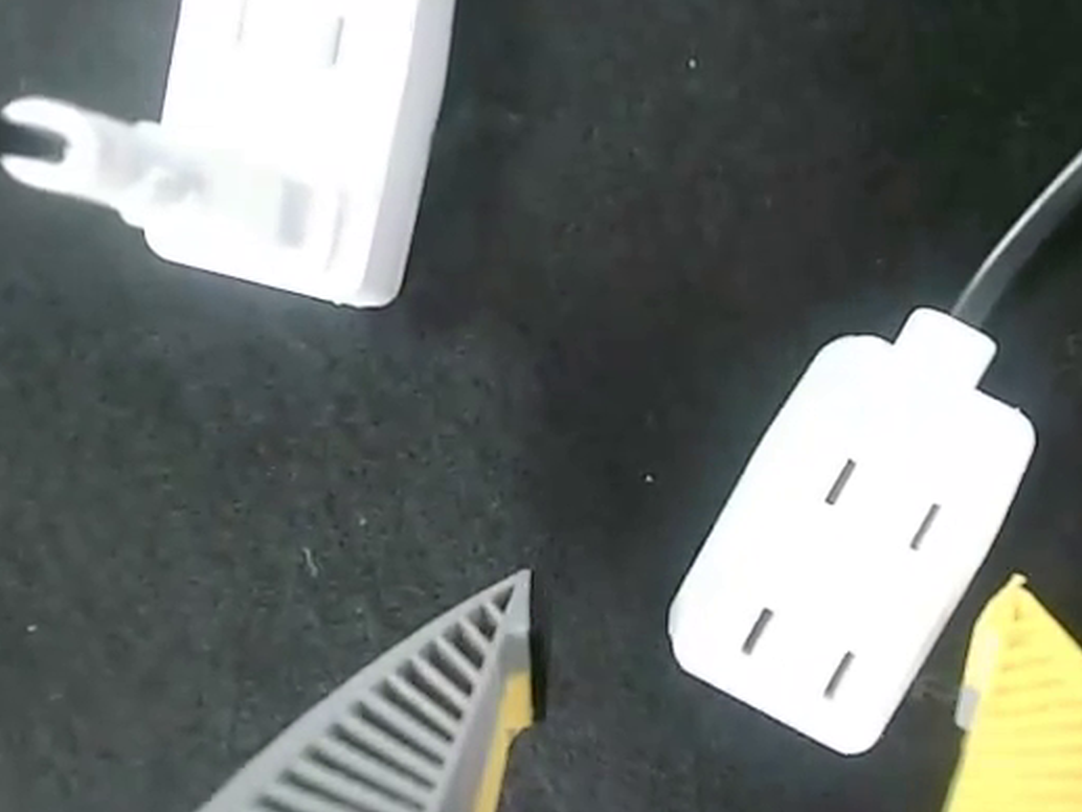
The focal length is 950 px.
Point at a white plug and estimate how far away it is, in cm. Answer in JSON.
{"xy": [857, 528], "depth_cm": 11.8}
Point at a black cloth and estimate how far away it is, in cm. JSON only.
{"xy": [220, 486], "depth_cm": 14.5}
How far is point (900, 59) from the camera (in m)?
0.133
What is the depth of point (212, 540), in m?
0.146
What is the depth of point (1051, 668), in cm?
11.0
